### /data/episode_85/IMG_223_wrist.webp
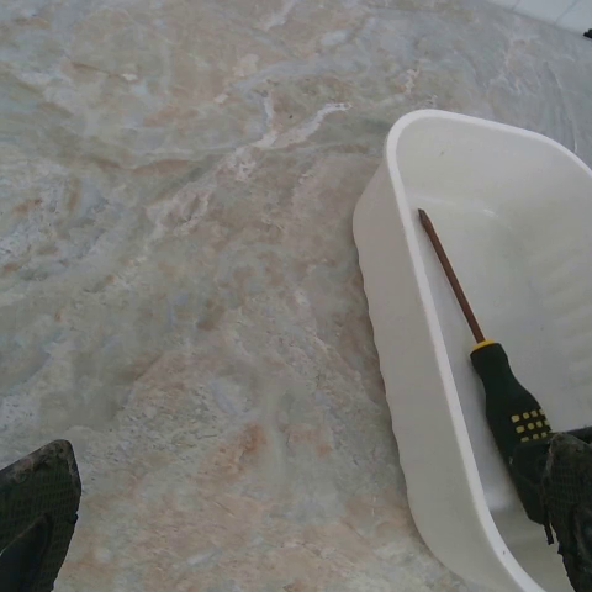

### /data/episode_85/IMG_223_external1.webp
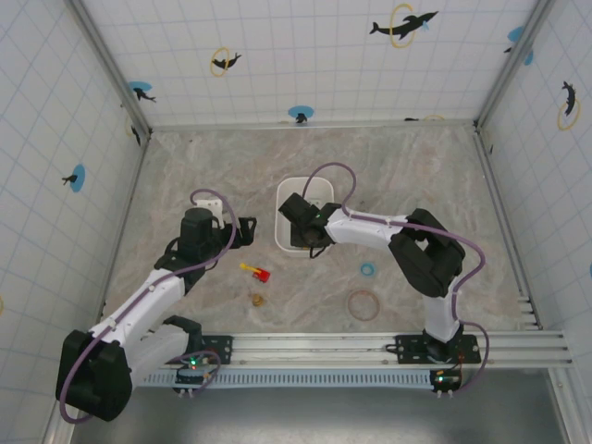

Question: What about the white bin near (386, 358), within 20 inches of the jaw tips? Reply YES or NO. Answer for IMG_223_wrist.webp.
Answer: YES

